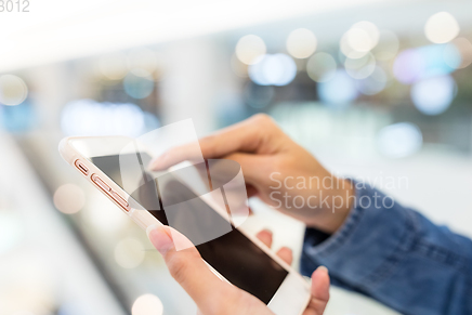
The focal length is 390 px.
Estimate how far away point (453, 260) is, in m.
0.248
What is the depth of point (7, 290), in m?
0.265
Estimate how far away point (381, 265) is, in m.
0.239
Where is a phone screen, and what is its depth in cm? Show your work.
Position in the image: (197, 222)
Opposite edges: (93, 157), (277, 289)
Size in pixels = √((277 − 93)² + (289 − 157)²) = 226 px
Physical size ≈ 10.5 cm
Depth = focal length × physical size ÷ size in pixels = 390 × 10.5 ÷ 226 = 18.1 cm
